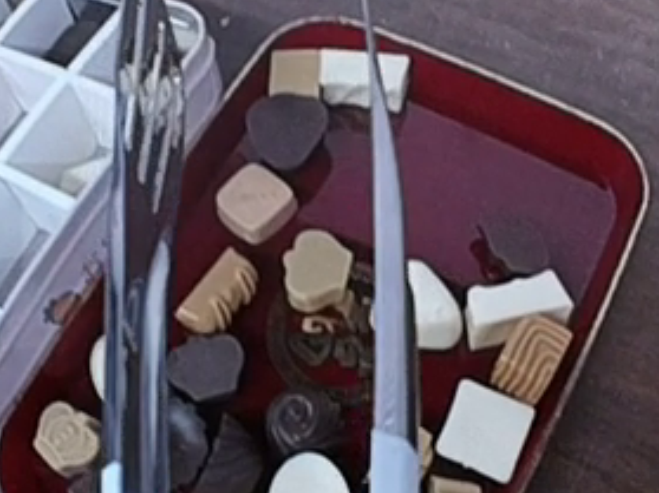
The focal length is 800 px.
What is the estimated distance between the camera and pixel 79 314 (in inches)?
10.98

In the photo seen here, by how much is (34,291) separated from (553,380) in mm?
176

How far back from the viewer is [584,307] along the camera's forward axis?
0.283 m

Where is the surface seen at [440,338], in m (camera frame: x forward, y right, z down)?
(0.279, 0.039, 0.032)

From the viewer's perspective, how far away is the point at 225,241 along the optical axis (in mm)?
308

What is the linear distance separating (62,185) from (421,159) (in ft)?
0.466

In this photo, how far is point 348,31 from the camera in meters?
0.332

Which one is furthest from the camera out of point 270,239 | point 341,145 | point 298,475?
point 341,145

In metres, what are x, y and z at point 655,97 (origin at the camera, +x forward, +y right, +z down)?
(0.336, 0.146, -0.069)

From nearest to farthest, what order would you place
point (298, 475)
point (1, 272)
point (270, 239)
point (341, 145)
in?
point (298, 475) → point (1, 272) → point (270, 239) → point (341, 145)

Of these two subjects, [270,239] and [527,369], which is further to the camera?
[270,239]

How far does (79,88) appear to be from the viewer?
28.9cm

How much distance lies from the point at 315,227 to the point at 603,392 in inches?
4.92

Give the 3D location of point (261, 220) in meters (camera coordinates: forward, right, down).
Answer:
(0.300, -0.026, -0.010)

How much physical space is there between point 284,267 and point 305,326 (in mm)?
25

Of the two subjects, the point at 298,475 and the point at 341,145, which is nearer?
the point at 298,475

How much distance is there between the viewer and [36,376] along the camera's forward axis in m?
0.268

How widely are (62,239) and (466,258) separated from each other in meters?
0.148

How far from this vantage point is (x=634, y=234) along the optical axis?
283mm

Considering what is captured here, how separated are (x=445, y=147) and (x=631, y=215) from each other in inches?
3.17

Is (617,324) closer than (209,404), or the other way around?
(209,404)

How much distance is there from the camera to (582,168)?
1.039ft

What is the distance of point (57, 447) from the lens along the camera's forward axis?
0.849 feet
